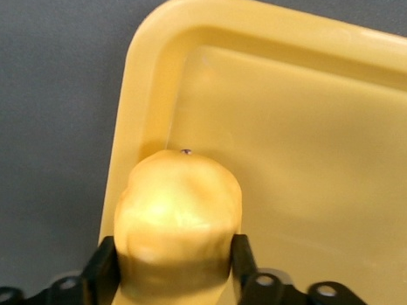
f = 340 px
Query: So how far is the point at x=354, y=37 from the small oval yellow-orange potato located at x=176, y=223? Tell me briefly.
Result: approx 114 mm
Query: Identify whichever of the small oval yellow-orange potato located at x=176, y=223 and the point at x=16, y=219 lies farther from the camera. Tell me briefly.
Result: The point at x=16, y=219 lies farther out.
Query: Roughly how far is the point at x=11, y=40 from the point at x=16, y=219 in the actual scene? Tell me briefly.
Result: Roughly 113 mm.
Query: Depth reading at the point at x=394, y=138? Tell me briefly.
Result: I'd estimate 186 mm.
